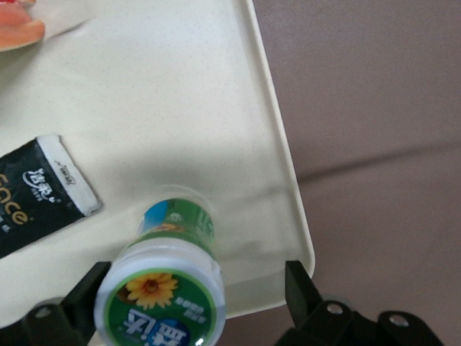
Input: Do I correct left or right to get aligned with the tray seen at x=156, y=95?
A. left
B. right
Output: A
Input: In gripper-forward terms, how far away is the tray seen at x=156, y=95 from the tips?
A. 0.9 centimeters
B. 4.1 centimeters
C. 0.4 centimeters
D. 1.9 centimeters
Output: B
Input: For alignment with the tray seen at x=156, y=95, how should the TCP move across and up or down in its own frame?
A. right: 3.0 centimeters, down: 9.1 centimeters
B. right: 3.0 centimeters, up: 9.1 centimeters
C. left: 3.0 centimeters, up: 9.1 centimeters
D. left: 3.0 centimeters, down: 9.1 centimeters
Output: C
